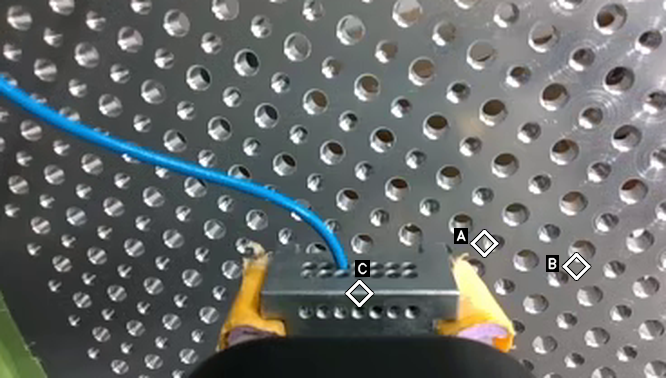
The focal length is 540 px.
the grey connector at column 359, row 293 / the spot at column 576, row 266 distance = 13 centimeters
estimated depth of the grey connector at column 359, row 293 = 11 centimeters
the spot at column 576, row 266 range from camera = 20 centimeters
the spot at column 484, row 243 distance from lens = 21 centimeters
